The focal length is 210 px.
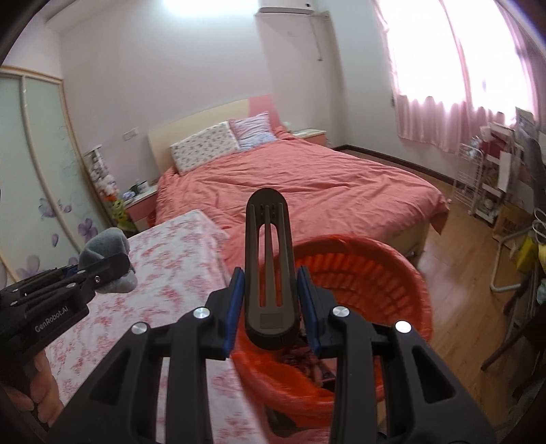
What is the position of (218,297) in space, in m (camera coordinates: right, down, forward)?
(-0.025, 0.035, 0.092)

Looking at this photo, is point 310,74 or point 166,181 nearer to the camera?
point 166,181

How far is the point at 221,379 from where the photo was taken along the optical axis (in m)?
0.181

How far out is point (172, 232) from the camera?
47.6 cm

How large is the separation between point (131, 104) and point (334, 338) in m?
2.588

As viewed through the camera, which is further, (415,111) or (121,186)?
(121,186)

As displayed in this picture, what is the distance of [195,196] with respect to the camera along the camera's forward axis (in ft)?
4.479

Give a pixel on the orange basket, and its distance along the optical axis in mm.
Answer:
(392, 273), 287 mm

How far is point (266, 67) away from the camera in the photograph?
2065mm

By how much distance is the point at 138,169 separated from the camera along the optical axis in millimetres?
1988

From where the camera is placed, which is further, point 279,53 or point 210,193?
point 279,53

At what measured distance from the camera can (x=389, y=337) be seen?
0.066 metres

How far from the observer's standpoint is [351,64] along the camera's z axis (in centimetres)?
208.4

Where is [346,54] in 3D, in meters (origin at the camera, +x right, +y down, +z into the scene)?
(1.027, -2.308, 2.045)

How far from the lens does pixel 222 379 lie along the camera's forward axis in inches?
7.10

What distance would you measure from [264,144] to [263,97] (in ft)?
2.257

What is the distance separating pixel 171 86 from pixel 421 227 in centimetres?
260.1

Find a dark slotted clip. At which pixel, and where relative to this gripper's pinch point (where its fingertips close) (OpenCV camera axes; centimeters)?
(270,270), offset (-0.2, -0.9, -0.8)

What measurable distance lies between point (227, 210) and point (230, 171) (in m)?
0.695
